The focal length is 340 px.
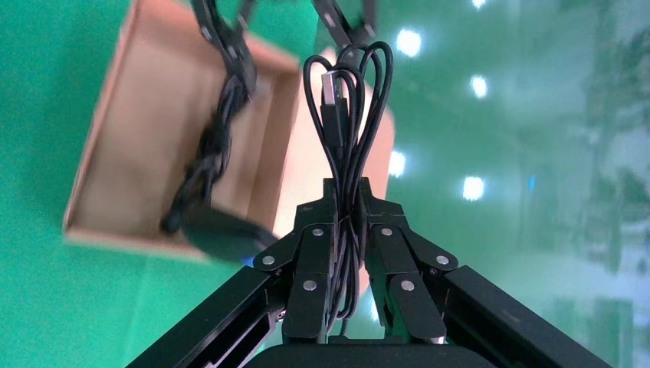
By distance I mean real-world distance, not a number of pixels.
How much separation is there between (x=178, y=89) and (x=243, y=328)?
0.339m

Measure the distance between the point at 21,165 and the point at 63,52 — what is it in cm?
11.1

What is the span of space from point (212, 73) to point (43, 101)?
0.159 m

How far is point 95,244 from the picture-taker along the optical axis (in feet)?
1.051

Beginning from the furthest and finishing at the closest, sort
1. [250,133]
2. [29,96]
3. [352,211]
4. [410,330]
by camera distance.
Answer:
[250,133], [29,96], [352,211], [410,330]

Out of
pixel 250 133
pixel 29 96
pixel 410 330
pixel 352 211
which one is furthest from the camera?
pixel 250 133

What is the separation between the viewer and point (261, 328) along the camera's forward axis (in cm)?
9.5

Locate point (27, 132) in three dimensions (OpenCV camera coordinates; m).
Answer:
(-0.268, -0.050, 0.297)

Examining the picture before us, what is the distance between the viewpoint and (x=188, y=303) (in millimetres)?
358

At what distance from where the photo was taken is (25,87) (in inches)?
11.68

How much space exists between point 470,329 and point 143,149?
1.148 feet

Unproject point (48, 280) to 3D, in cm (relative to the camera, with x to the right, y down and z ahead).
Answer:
(-25.4, 8.5, 30.2)

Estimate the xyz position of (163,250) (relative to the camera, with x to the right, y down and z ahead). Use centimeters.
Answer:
(-16.1, 6.2, 32.8)

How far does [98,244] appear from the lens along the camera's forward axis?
12.67 inches

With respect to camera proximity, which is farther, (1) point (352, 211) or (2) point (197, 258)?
(2) point (197, 258)

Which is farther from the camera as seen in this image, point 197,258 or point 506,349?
point 197,258

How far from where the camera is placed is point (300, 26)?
469 mm

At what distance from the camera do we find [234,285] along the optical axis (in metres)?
0.091

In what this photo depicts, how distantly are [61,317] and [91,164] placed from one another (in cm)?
14.4

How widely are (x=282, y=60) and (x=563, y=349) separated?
0.381 m

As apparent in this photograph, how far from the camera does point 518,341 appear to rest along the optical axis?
74 millimetres

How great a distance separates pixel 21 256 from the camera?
0.293 m
